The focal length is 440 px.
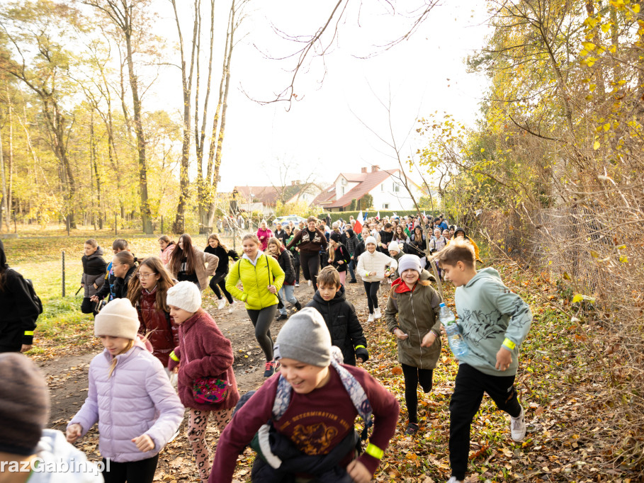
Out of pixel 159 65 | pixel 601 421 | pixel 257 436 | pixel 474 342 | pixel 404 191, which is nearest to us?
pixel 257 436

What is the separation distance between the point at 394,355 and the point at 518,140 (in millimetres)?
6679

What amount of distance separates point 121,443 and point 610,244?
5333 mm

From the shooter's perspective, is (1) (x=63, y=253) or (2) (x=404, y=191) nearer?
(1) (x=63, y=253)

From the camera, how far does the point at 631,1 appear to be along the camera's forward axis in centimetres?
476

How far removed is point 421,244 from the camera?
1418 cm

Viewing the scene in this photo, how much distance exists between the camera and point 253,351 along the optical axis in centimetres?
829

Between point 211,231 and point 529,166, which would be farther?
point 211,231

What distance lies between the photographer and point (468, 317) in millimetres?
3818

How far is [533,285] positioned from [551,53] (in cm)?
522

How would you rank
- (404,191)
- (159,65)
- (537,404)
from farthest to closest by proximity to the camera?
(404,191) → (159,65) → (537,404)

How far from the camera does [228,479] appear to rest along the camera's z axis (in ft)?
7.17

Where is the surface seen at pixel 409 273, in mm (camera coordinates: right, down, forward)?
(963, 350, 4915)

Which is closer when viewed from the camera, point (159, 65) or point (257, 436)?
point (257, 436)

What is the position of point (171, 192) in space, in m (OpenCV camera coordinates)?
(-9.94, -3.24, 28.85)

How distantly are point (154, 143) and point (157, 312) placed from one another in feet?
82.9

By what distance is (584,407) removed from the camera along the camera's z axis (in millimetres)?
4964

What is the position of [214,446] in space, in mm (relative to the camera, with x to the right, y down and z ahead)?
(-1216, 2314, 4953)

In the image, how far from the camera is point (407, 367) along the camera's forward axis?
485 centimetres

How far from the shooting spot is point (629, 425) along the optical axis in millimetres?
3612

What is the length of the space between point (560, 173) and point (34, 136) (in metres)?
37.5

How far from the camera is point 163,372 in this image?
3.12 meters

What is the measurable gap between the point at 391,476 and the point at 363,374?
2.39m
